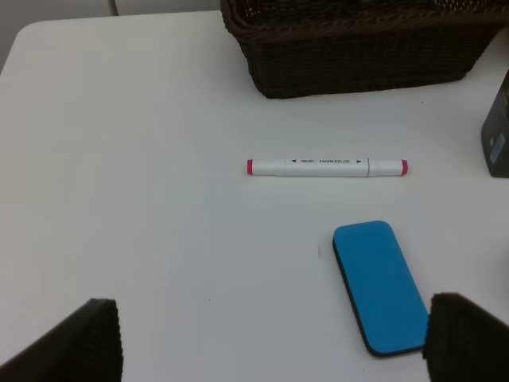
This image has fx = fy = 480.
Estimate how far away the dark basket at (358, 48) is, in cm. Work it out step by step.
Physical size ≈ 24.0 cm
Edge pixels: (241, 49), (484, 49)
Size in the image = 484 - 241 = 243 px
Depth = focal length * physical size / size in the image = 480 * 24.0 / 243 = 47.4 cm
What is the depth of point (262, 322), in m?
0.37
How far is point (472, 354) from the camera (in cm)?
9.9
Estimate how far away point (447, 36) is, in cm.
45.8
